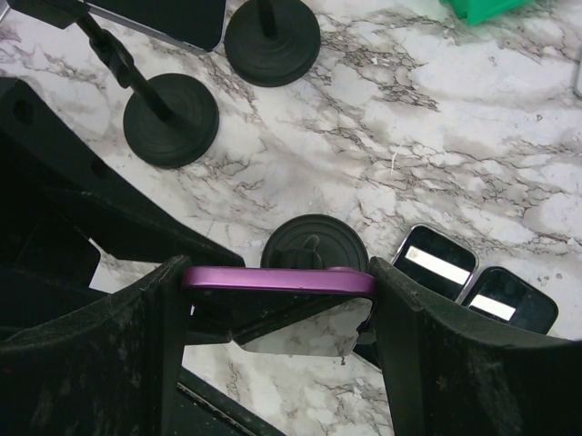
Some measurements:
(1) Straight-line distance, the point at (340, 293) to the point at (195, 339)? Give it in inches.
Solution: Approximately 3.0 in.
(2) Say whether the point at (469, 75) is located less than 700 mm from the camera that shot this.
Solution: yep
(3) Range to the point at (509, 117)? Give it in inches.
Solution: 14.9 in or so.
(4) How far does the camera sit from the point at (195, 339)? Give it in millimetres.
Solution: Roughly 156 mm from the viewpoint.
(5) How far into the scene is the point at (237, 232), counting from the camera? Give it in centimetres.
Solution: 39.1 cm from the camera.
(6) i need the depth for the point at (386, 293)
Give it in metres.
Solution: Roughly 0.117 m.
